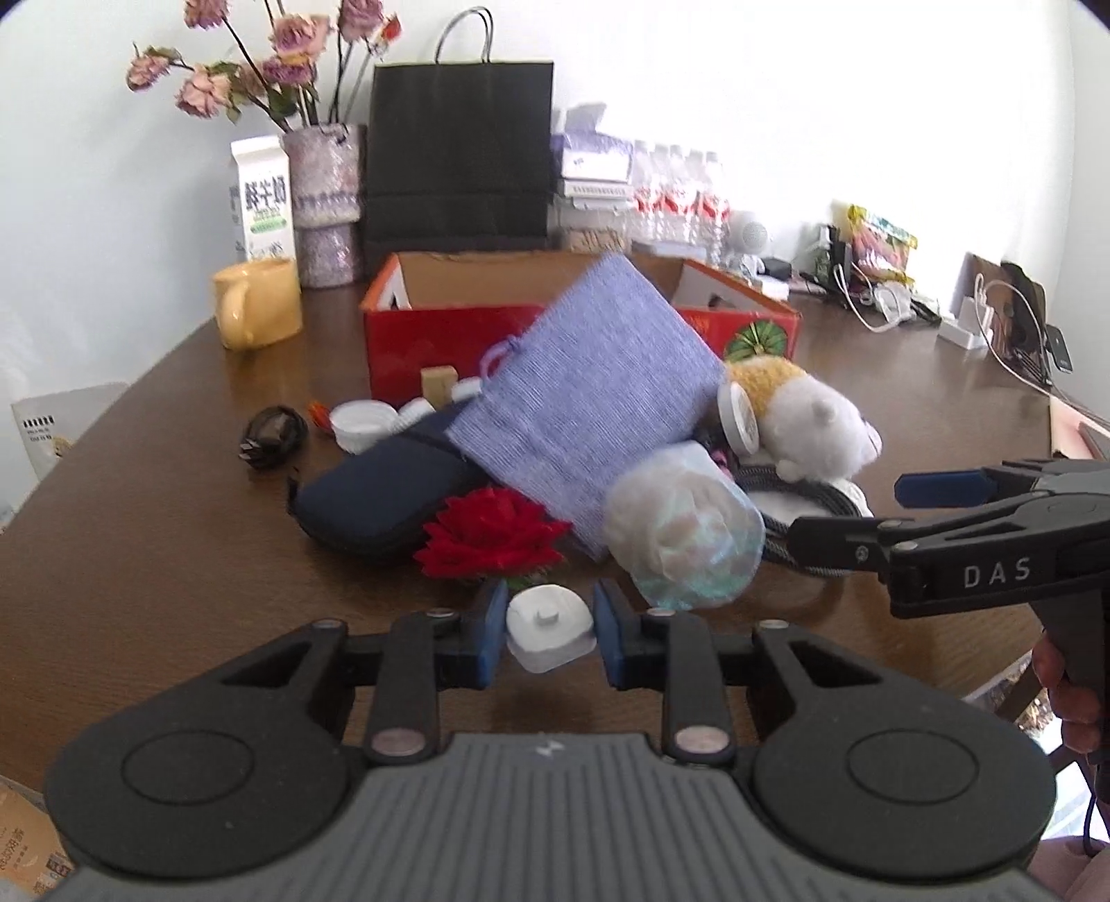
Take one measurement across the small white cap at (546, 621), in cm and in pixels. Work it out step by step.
True size ~ 2.2 cm
Opposite edges: (535, 585), (561, 665)
Apparent size = sqrt((561 - 535)**2 + (665 - 585)**2) = 84 px
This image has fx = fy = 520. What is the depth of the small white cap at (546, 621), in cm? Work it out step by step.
Distance = focal length * true size / apparent size = 520 * 2.2 / 84 = 13.6 cm
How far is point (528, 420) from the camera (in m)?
0.232
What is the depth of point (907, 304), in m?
0.730
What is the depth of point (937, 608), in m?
0.113
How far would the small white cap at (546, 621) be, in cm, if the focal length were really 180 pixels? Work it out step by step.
Distance = focal length * true size / apparent size = 180 * 2.2 / 84 = 4.7 cm
